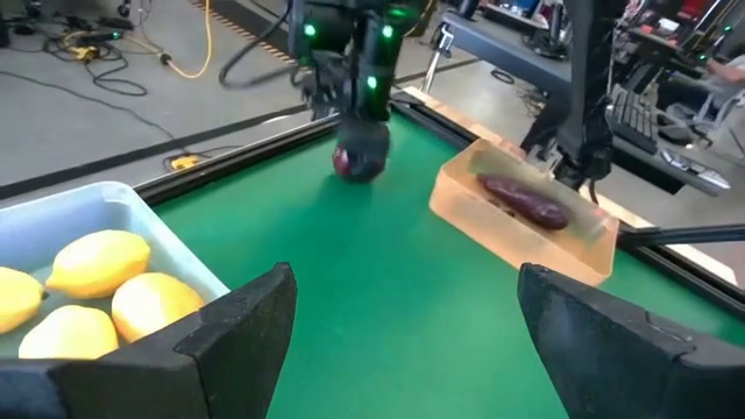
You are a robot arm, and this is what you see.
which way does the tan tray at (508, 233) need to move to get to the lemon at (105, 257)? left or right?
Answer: left
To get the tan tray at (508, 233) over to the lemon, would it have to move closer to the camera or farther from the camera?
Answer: closer
